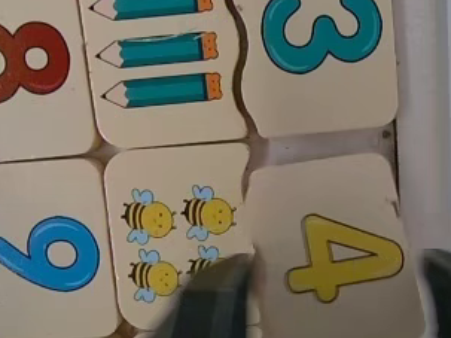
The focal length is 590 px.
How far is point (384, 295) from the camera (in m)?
0.099
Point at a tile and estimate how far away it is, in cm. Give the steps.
Pixel: (160, 29)
Opposite edges: (86, 51), (239, 37)
Span in pixels = sqrt((239 - 86)^2 + (51 - 37)^2) = 154 px
Real span ≈ 2.8 cm
Distance = focal length * real span / span in pixels = 590 * 2.8 / 154 = 10.7 cm
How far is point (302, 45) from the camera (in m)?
0.105
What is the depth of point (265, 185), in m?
0.105
